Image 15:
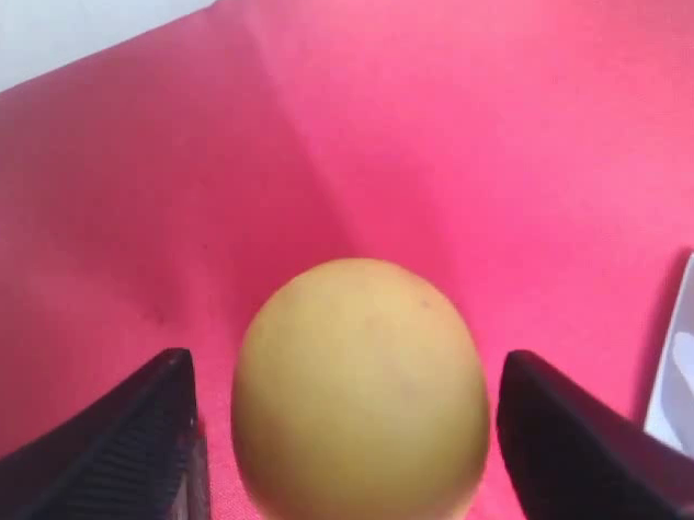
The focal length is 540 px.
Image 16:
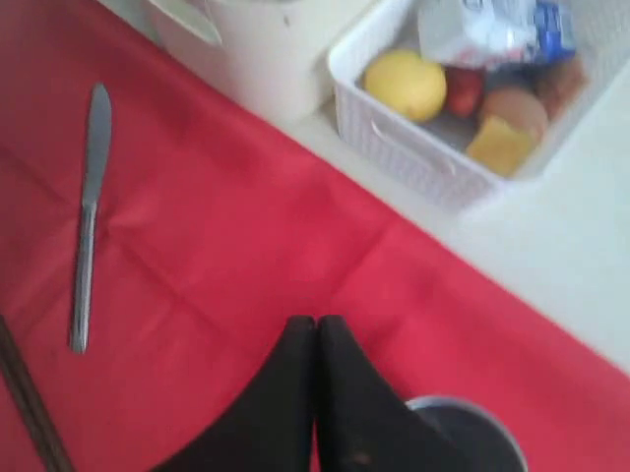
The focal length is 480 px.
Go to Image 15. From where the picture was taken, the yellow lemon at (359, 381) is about 98 millimetres away.
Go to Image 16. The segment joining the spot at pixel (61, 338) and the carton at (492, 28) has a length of 343 millimetres.
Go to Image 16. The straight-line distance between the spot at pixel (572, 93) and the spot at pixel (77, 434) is 391 millimetres.
